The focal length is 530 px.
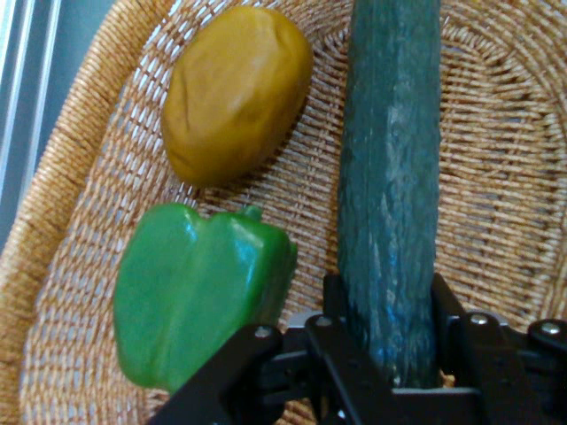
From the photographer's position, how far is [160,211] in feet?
0.725

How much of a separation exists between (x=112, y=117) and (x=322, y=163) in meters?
0.105

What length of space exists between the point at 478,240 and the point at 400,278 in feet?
0.348

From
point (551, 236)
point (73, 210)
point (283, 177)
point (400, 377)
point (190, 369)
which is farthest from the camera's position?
point (283, 177)

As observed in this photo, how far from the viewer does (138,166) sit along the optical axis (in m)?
0.276

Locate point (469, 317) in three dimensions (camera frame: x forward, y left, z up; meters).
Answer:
(0.135, -0.047, -0.027)

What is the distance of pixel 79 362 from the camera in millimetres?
264

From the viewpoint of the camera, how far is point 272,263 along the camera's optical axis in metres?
0.218

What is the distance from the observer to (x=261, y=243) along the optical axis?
0.702ft

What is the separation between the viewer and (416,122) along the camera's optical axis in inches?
6.36

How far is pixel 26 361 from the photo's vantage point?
0.795 feet

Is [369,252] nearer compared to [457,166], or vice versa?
[369,252]

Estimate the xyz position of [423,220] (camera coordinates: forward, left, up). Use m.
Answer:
(0.158, -0.041, -0.002)

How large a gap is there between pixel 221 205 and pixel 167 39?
8.7 cm

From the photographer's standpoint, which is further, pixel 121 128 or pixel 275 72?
pixel 121 128

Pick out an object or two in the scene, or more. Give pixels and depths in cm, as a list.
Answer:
- dark green cucumber [390, 177]: 15.8 cm
- wicker basket [53, 230]: 24.5 cm

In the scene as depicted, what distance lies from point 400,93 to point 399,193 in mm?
31

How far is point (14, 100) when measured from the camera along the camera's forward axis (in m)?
0.359
